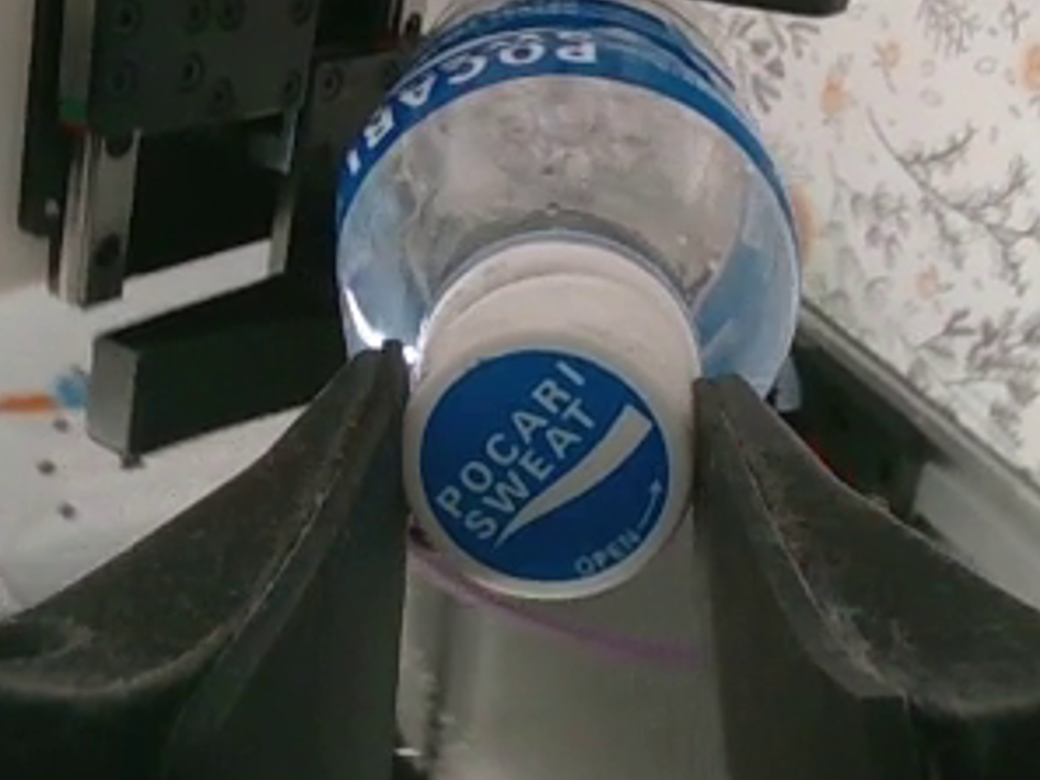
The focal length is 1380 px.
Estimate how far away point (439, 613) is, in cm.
106.8
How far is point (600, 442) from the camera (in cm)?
13.1
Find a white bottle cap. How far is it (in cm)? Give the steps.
Position in the image: (548, 428)
Edges: (535, 597), (565, 242)
Span in pixels = sqrt((565 - 535)^2 + (597 - 242)^2) = 356 px
Physical span: about 3.6 cm
Distance = focal length * physical span / span in pixels = 1380 * 3.6 / 356 = 14.0 cm
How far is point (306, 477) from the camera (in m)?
0.106
